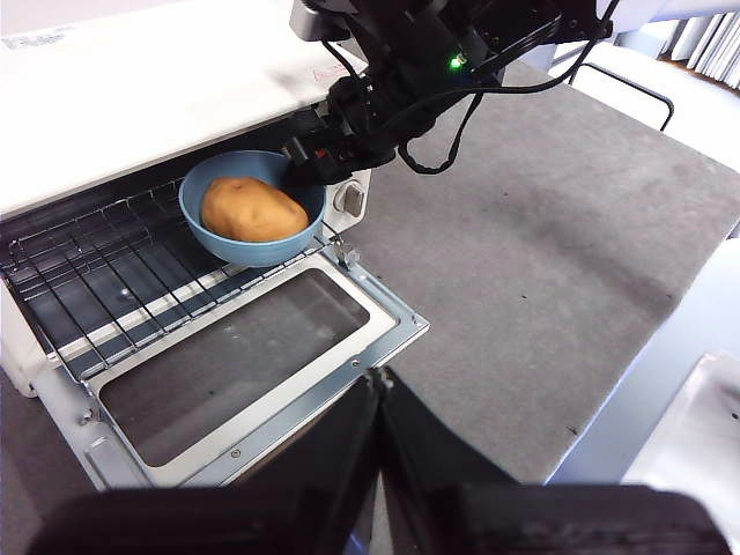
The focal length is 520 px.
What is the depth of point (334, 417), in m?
0.100
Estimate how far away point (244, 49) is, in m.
0.464
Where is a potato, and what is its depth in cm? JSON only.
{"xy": [243, 208], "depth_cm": 44.3}
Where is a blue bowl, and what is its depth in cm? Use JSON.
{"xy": [260, 164], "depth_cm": 47.5}
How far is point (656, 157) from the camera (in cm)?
84.3
